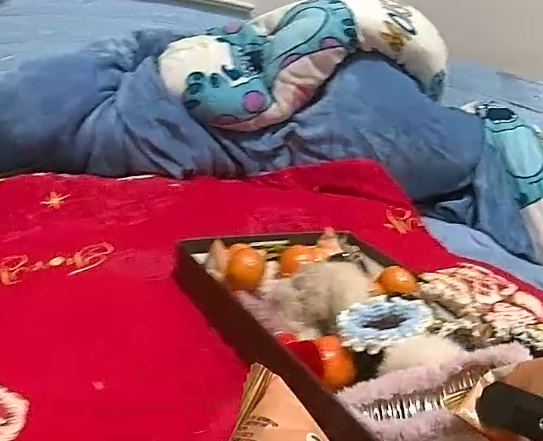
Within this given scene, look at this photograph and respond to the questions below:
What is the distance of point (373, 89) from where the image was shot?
802mm

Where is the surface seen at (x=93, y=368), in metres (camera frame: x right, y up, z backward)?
(-0.124, -0.096, -0.292)

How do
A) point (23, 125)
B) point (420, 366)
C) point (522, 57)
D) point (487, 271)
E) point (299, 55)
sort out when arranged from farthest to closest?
point (522, 57) > point (299, 55) > point (23, 125) > point (487, 271) > point (420, 366)

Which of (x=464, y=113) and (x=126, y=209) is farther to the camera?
(x=464, y=113)

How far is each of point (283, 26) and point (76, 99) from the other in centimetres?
40.3

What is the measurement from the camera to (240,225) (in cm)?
60.3

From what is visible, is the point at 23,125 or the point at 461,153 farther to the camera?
the point at 461,153

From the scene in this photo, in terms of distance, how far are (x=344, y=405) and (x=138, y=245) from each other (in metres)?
0.34

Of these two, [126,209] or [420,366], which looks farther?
[126,209]

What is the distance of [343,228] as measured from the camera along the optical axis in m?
0.63

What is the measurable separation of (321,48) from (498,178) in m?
0.41

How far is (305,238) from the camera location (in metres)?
0.52

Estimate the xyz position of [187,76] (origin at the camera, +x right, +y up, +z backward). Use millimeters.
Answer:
(-138, 254, -763)

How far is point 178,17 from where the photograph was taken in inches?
49.80

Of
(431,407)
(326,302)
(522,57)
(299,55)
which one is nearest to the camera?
(431,407)

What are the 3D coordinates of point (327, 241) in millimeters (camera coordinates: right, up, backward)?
(60, -22, -506)

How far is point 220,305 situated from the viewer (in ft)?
1.20

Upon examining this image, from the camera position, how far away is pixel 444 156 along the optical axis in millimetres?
819

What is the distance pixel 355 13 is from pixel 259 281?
0.61 meters

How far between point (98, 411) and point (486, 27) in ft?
4.21

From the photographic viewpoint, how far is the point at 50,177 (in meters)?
0.61

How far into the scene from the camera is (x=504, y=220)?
80.1cm

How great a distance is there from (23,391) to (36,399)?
0.49 inches
